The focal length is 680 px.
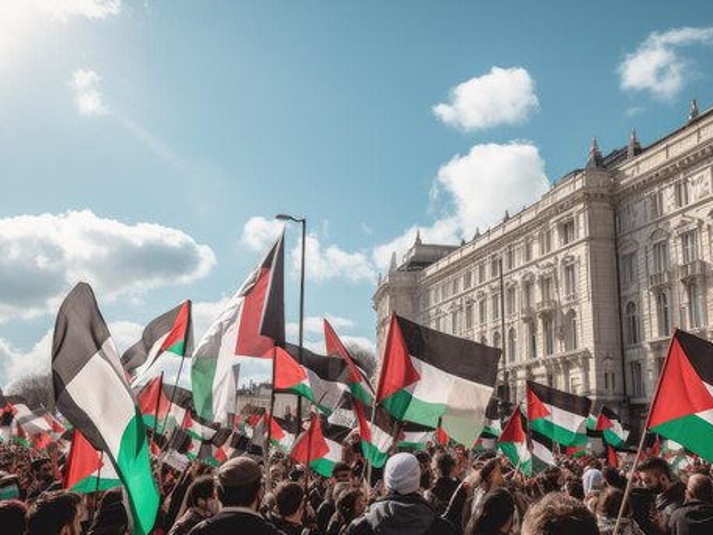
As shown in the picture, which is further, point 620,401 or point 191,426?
point 620,401

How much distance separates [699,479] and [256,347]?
4.98m

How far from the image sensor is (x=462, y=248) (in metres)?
65.0

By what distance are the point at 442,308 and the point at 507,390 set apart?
813 inches

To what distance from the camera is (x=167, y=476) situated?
10.9 m

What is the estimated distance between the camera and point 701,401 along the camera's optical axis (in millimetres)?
5424

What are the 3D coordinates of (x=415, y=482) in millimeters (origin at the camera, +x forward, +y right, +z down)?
(4395, 391, 1416)

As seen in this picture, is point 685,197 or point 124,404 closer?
point 124,404

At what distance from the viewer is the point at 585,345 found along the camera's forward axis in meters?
44.8

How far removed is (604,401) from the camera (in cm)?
4157

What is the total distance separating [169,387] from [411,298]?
195 feet

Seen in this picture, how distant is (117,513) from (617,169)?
45.7 meters

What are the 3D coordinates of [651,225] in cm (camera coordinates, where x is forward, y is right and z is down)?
(4132, 1849, -265)

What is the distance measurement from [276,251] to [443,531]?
503cm

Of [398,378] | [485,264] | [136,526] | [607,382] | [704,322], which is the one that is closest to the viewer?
[136,526]

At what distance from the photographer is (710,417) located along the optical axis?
17.8 feet

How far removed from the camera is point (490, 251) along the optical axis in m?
59.1

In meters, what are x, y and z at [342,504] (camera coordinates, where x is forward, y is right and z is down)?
(5.61, -0.11, 1.98)

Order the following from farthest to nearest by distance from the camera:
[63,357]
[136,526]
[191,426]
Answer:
[191,426]
[63,357]
[136,526]

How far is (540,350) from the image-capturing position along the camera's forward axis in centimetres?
5051

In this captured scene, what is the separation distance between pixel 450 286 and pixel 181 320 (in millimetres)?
59305

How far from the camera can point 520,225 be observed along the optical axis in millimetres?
53816

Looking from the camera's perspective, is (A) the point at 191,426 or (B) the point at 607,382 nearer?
(A) the point at 191,426
